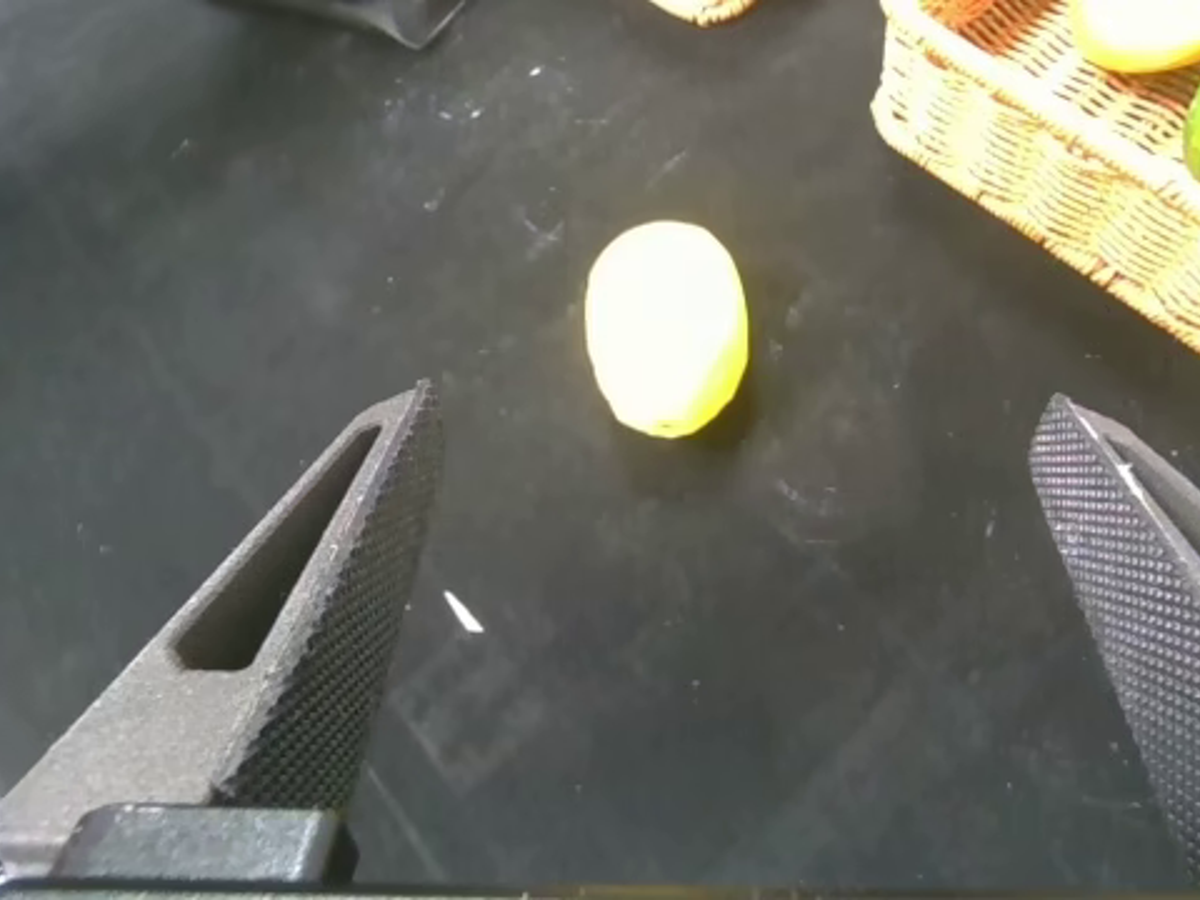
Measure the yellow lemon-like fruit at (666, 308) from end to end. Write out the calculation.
True size ≈ 8.2 cm
Opposite edges: (666, 223), (666, 436)
Size in pixels = 436 - 223 = 213 px
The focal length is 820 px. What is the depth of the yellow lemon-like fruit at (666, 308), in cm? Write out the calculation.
Distance = focal length × true size / size in pixels = 820 × 8.2 / 213 = 31.6 cm
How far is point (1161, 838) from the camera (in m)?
0.254
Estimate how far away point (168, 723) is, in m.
0.072
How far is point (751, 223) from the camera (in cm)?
35.1
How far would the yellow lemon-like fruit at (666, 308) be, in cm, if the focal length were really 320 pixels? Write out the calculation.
Distance = focal length × true size / size in pixels = 320 × 8.2 / 213 = 12.3 cm
